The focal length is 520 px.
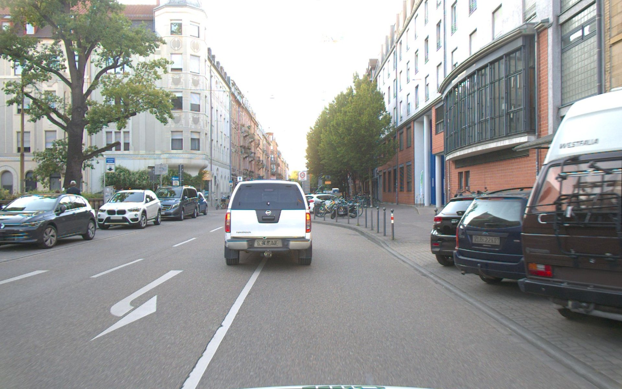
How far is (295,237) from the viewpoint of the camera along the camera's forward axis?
10237 millimetres

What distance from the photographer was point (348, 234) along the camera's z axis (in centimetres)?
2111

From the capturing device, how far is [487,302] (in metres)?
7.30

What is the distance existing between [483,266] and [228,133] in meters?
68.4

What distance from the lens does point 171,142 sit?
5092cm

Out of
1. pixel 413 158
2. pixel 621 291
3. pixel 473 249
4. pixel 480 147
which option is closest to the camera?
pixel 621 291

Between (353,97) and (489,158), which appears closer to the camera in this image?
(489,158)

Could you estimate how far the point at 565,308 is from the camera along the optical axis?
5622mm

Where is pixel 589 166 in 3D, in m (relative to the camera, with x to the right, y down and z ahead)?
(3.01, -0.26, 5.76)

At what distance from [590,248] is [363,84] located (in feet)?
161

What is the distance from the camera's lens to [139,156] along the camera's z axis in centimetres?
5136

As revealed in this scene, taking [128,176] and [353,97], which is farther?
[353,97]

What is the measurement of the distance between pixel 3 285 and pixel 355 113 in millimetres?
39627

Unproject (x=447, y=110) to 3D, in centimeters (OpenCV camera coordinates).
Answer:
(801, -470, 3180)

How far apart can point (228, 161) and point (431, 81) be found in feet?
135

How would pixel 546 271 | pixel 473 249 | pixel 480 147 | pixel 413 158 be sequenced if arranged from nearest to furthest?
1. pixel 546 271
2. pixel 473 249
3. pixel 480 147
4. pixel 413 158

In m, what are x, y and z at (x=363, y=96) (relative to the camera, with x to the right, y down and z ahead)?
(4.20, -7.98, 46.24)

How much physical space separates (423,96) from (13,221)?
32329mm

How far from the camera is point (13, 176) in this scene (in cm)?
5142

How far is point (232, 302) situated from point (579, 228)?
4.49m

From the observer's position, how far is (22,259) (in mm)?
12342

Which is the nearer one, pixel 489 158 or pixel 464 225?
pixel 464 225

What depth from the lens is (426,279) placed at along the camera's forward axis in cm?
960
